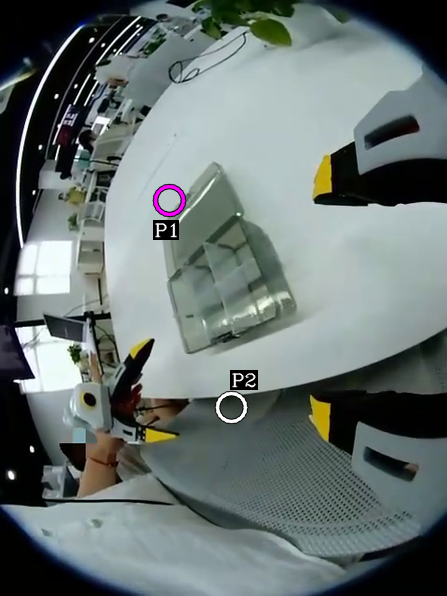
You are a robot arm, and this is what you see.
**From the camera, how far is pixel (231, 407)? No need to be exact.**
290 mm.

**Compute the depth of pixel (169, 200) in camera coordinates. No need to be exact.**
382 mm.

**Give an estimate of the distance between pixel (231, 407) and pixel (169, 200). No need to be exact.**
425 mm.

